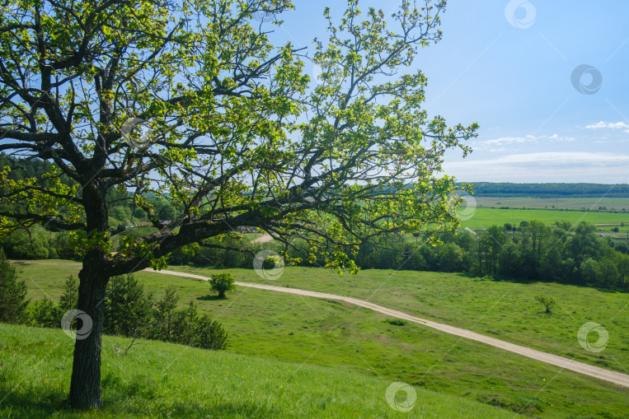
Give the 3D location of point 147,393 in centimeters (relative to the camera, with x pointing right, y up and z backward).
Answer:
(-497, -552, -1039)

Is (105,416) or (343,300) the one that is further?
(343,300)

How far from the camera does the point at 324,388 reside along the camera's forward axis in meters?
14.6

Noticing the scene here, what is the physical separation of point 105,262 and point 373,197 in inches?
261

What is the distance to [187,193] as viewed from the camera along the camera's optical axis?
934 cm

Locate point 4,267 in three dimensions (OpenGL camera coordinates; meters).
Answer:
(-31.33, -5.84, -35.43)

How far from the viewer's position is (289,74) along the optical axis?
8350 millimetres

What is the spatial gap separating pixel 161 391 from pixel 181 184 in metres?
6.72

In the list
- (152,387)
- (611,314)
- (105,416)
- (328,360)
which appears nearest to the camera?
(105,416)

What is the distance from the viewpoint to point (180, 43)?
342 inches

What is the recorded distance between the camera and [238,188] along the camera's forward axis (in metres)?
8.73

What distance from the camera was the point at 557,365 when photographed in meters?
44.5

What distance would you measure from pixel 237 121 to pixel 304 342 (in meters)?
46.2

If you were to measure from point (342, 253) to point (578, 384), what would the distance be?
43.9m

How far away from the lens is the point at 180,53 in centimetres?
867

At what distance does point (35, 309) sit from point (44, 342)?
102ft

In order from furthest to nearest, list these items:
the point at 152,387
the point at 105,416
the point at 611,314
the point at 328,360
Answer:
1. the point at 611,314
2. the point at 328,360
3. the point at 152,387
4. the point at 105,416

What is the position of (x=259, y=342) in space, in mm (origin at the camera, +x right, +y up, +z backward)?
(-7378, -17912, -46708)

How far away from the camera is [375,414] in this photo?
11071 mm

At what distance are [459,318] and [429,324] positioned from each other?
918 centimetres

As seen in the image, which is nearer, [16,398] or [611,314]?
[16,398]

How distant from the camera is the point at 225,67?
9.80 metres
